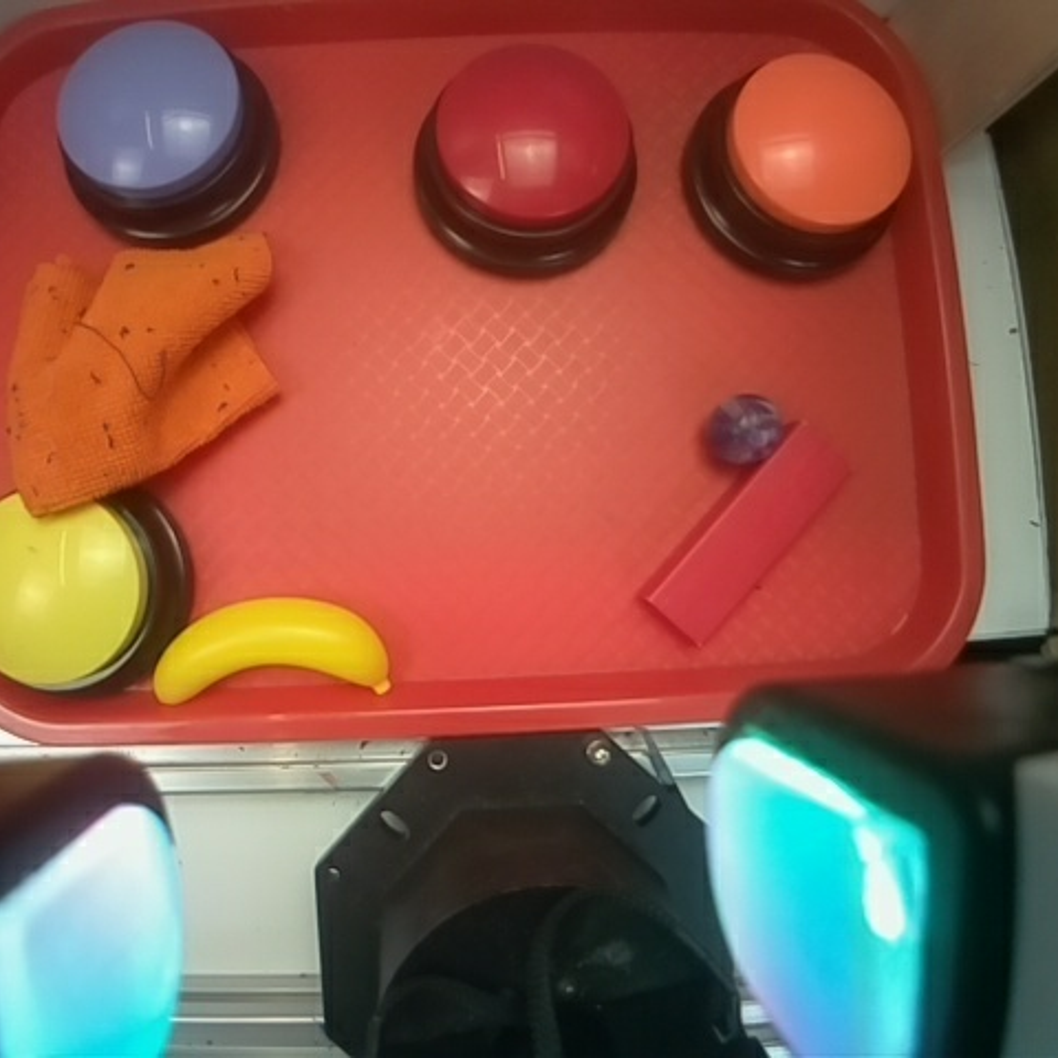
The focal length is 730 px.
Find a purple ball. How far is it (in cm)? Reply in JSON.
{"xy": [743, 428], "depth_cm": 25.9}
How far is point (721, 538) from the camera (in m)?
0.271
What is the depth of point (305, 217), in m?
0.287
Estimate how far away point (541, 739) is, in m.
0.272
